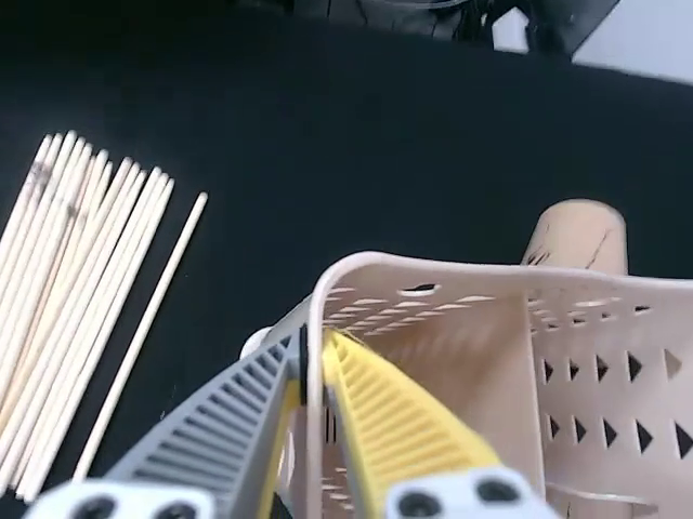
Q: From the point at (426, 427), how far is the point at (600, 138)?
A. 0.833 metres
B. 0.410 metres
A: B
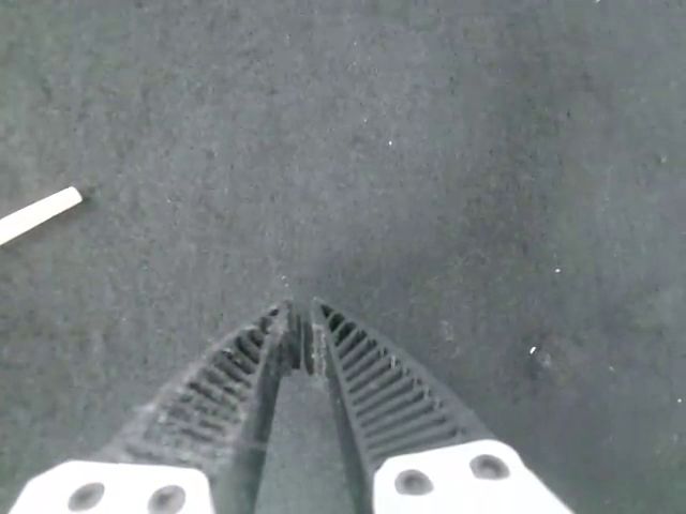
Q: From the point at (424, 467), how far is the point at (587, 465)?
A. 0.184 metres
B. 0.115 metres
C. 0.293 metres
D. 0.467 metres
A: B
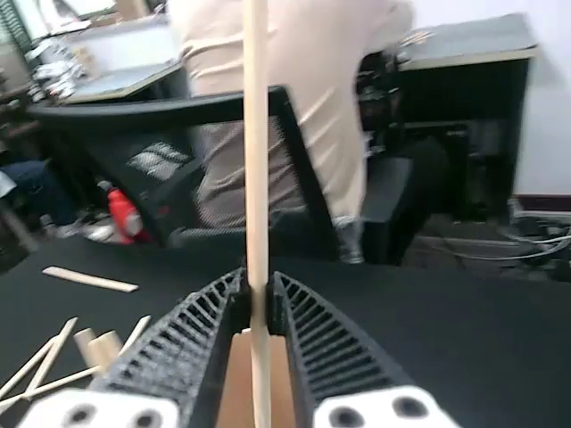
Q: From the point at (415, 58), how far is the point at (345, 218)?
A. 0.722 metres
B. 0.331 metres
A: A
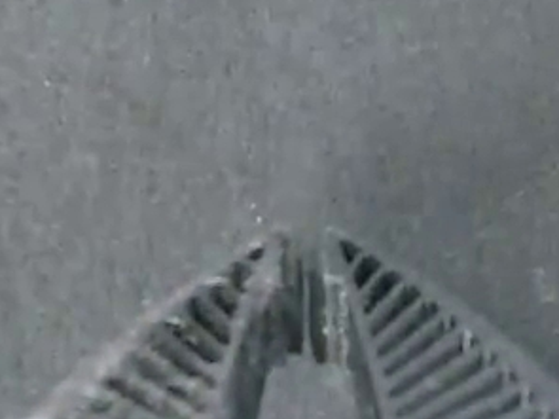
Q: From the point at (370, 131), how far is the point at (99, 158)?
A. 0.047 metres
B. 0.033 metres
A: A
